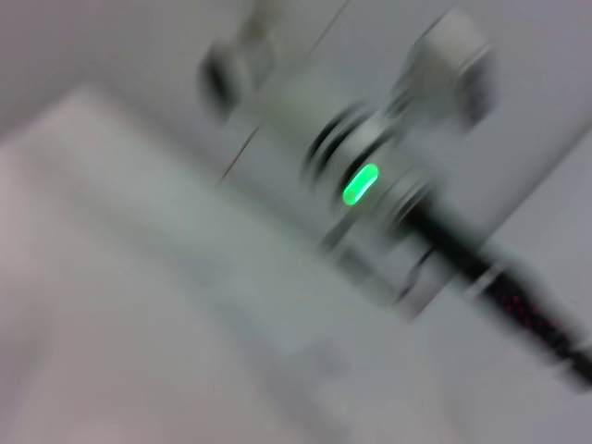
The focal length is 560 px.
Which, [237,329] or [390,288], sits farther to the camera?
[390,288]

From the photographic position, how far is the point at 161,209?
0.694m

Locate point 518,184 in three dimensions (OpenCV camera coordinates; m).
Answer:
(0.294, -0.053, 0.766)

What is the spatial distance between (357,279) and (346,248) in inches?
2.11

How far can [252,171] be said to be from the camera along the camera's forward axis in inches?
29.44

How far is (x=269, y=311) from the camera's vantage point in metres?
0.665

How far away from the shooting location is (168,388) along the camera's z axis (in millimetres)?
457

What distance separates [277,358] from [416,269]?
0.317m

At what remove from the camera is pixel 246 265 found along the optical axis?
0.724 metres

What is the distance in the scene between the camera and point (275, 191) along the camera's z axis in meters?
0.762

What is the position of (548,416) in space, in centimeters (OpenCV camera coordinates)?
(27.8, 21.8, 63.9)

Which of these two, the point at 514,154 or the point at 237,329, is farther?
the point at 514,154

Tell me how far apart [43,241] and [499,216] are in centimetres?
56.7

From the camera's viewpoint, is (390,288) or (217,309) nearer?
(217,309)

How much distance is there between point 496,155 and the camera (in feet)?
2.496

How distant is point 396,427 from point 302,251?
0.278m

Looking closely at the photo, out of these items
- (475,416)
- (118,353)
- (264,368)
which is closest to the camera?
(118,353)

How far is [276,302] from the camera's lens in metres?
0.692

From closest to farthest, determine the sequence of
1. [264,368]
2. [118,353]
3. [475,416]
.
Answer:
[118,353] < [264,368] < [475,416]

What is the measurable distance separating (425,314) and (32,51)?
0.616 meters

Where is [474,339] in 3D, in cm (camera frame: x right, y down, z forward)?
(22.8, 15.4, 74.7)

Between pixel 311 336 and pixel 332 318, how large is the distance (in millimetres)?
83

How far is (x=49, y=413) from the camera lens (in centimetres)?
36.9
